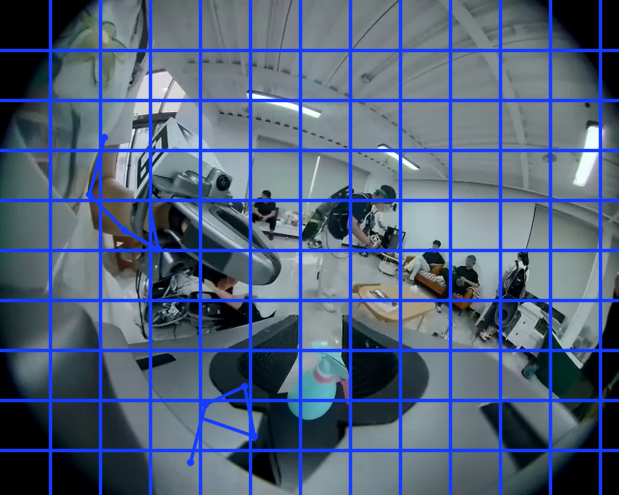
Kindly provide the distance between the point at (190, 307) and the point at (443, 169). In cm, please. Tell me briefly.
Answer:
475 cm or so.
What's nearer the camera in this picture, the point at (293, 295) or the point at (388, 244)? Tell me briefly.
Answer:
The point at (293, 295), I think.
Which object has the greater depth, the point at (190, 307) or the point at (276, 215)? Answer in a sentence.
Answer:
The point at (276, 215) is deeper.
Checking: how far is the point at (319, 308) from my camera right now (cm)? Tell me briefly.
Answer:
About 158 cm from the camera.
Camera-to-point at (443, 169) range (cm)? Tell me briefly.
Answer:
About 246 cm.
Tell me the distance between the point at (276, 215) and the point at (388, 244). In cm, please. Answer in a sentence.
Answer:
The distance is about 314 cm.
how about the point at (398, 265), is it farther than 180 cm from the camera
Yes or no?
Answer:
yes
